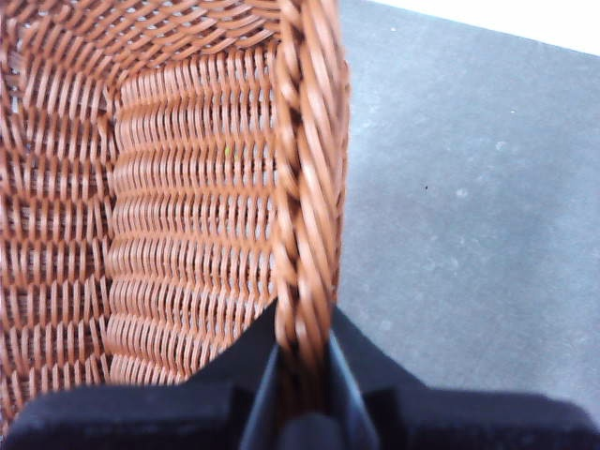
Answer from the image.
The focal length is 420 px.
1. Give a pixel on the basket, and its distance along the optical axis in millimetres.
x=188, y=187, 215 millimetres
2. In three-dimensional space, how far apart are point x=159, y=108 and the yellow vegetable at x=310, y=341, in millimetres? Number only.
Not in the image
